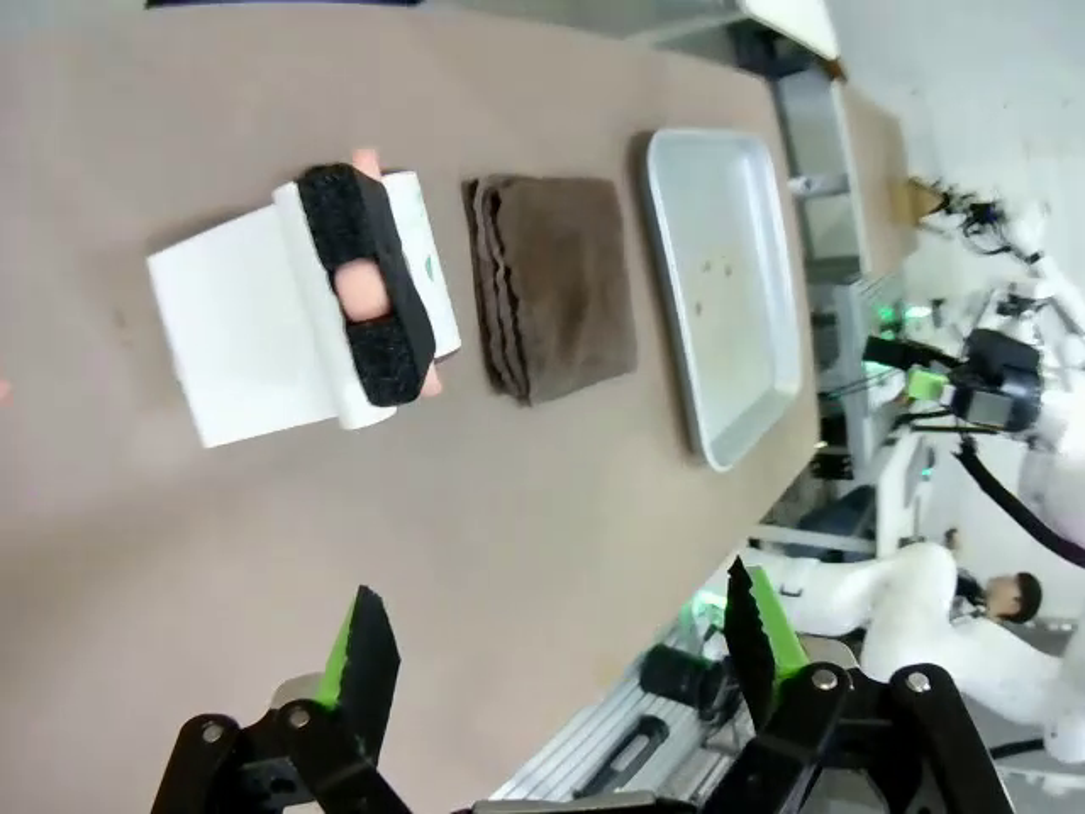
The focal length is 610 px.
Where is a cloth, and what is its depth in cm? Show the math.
Location: (551, 280)
Edges: (540, 179), (565, 393)
Size in the image = √((565 − 540)² + (393 − 179)²) = 215 px
Real size ≈ 16.7 cm
Distance from the camera = focal length × real size ÷ size in the image = 610 × 16.7 ÷ 215 = 47.4 cm
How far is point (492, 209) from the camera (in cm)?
40.6
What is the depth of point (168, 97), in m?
0.242
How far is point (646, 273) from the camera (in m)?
0.564
